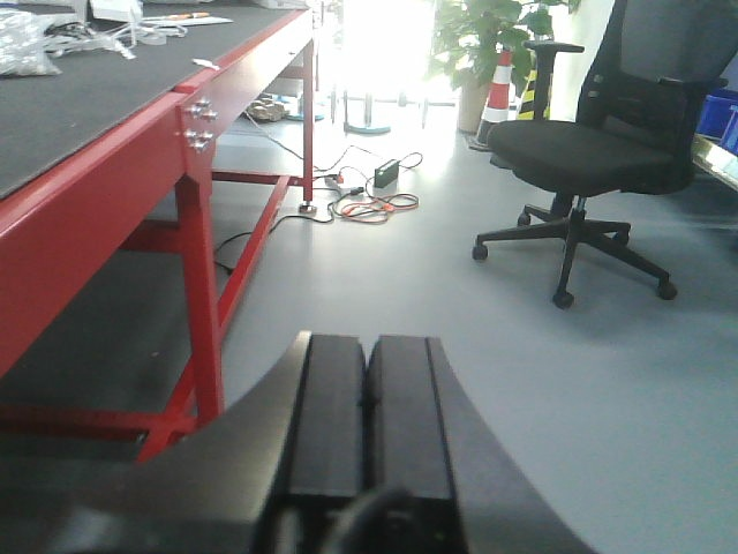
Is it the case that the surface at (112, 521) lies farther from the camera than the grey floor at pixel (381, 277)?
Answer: No.
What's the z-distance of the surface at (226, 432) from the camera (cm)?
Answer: 8.4 cm.
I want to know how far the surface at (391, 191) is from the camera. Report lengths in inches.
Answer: 104.1 in.
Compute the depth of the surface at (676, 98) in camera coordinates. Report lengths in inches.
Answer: 69.3 in.
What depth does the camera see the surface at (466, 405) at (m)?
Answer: 0.095 m.
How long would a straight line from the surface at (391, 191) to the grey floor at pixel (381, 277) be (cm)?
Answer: 81.3 cm.
